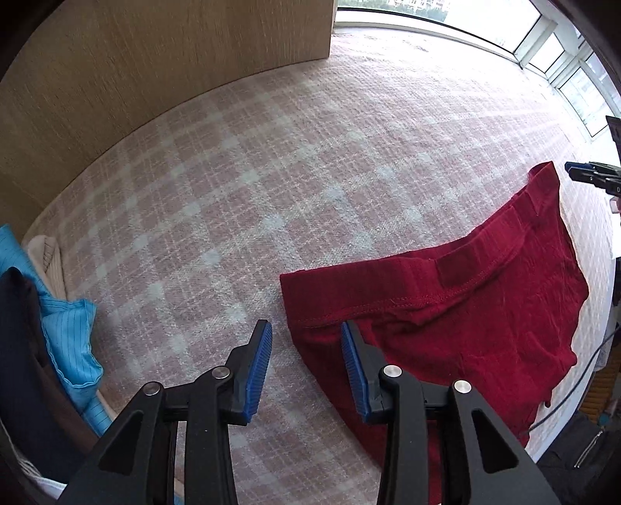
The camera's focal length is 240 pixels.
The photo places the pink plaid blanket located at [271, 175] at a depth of eighteen centimetres.
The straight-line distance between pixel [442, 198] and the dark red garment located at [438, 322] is eleven centimetres.
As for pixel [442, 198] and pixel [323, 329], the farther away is pixel [442, 198].
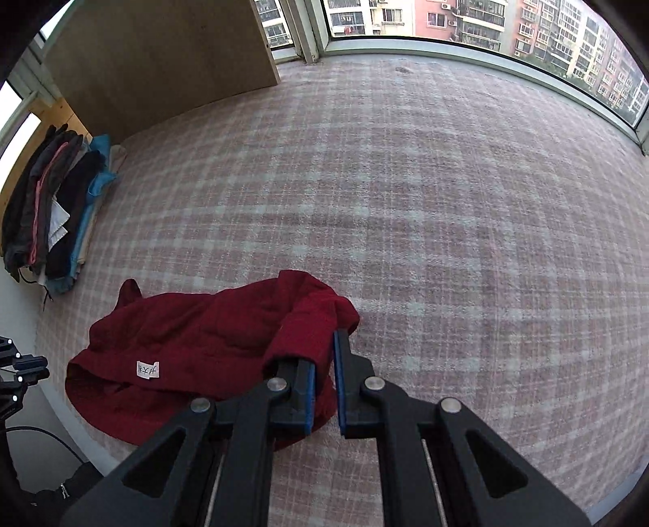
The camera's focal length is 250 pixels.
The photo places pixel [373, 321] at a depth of seventeen centimetres.
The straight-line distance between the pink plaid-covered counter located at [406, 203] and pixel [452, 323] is ten centimetres.
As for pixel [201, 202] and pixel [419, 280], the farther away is pixel [201, 202].
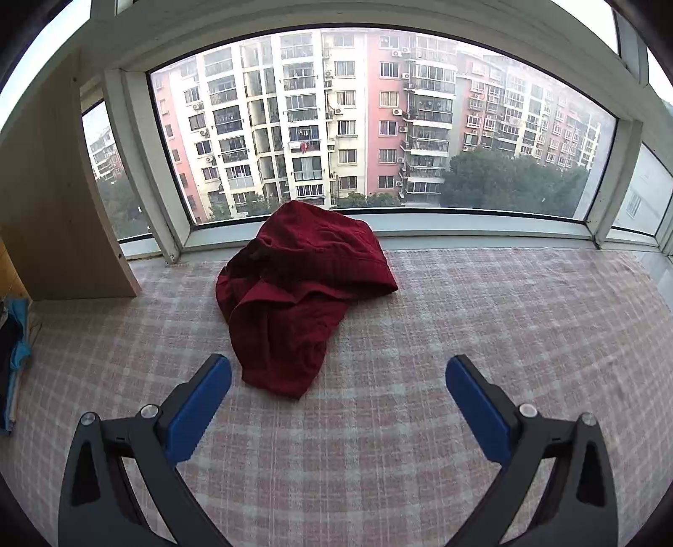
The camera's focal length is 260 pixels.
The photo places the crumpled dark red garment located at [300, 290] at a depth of twenty-four centimetres.
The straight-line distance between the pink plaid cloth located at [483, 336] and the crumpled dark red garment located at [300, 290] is twenty centimetres.
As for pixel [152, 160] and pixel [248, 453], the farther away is pixel [152, 160].
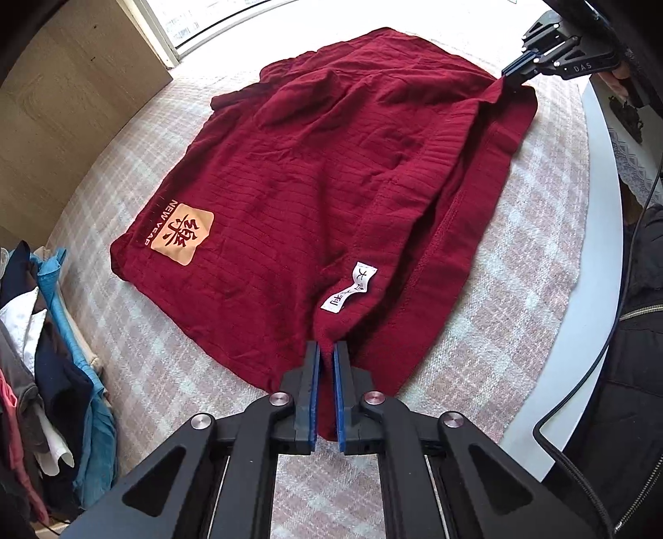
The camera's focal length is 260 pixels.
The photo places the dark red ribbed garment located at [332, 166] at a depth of sixteen centimetres.
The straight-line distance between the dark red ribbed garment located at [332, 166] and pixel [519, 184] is fifteen centimetres.
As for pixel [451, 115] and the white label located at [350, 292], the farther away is pixel [451, 115].
